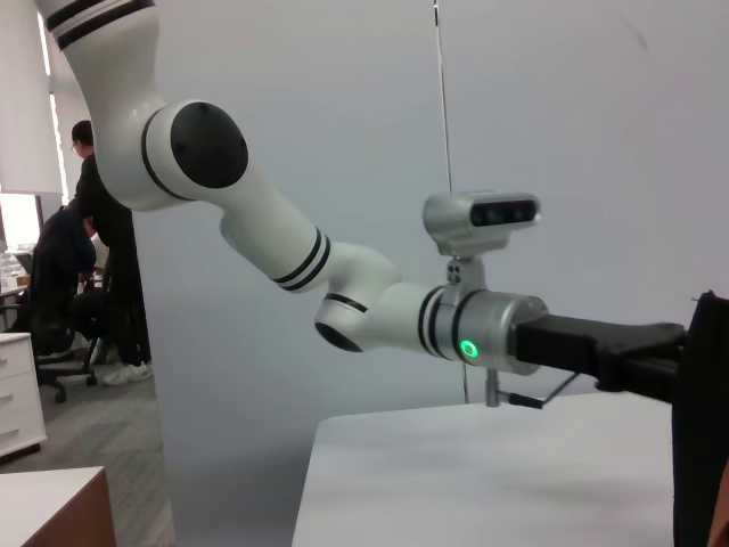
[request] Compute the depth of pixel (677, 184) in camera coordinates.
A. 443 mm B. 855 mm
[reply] B.
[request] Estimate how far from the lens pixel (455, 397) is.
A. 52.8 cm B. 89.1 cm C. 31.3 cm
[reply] B.
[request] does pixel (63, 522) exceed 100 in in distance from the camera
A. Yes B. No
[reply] B.
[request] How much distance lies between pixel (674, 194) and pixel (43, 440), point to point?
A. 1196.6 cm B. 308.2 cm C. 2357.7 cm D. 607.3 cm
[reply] B.
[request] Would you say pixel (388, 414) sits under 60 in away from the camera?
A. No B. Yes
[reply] B.
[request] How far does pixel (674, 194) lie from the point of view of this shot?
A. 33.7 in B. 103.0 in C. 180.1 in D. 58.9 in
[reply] A.
